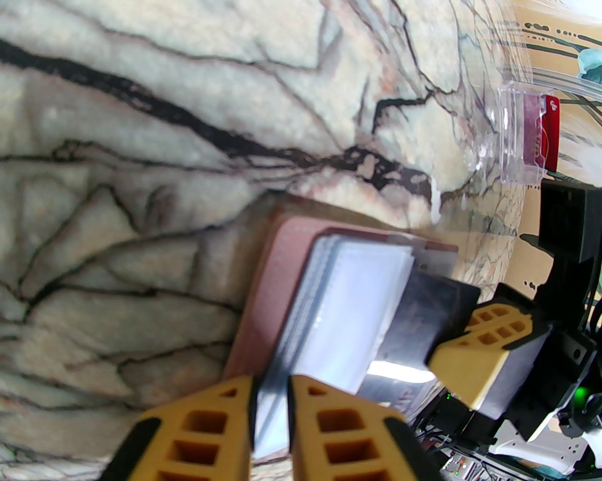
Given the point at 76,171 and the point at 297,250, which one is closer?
the point at 76,171

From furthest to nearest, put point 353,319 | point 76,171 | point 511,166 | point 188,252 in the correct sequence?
point 511,166 > point 353,319 > point 188,252 > point 76,171

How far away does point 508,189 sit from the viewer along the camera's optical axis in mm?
317

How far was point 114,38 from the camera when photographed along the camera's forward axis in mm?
45

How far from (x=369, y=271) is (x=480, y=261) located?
259mm

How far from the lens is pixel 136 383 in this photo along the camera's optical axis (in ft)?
0.23

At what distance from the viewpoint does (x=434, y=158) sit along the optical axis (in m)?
0.14

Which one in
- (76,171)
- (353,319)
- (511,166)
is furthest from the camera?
(511,166)

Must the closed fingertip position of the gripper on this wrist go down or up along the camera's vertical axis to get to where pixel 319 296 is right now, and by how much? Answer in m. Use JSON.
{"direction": "up", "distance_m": 0.027}

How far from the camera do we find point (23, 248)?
0.04 m

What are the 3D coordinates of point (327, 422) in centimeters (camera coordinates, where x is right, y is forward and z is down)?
(1.4, 6.9, 5.0)

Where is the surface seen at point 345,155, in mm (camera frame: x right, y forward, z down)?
(23, 95, -24)

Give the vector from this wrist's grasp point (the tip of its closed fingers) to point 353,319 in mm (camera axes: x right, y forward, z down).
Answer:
(33, 12, -15)

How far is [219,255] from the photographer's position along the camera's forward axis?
0.08m

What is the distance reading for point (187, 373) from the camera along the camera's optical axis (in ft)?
0.26

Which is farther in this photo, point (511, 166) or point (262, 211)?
point (511, 166)

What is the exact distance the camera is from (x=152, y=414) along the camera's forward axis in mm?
62

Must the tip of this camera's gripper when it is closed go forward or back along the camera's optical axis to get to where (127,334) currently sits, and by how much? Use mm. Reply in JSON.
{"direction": "back", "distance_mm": 27}

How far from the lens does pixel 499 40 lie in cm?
20.7

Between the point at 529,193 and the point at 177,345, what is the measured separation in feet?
2.68

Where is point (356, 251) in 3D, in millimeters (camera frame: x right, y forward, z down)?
(25, 92, 6)

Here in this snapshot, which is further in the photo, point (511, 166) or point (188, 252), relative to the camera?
point (511, 166)

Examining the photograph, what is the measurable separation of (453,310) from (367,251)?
69 mm

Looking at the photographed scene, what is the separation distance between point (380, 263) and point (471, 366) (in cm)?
7.7

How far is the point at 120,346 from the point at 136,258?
0.075 feet

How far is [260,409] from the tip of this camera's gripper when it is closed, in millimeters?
14

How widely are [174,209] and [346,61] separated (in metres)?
0.07
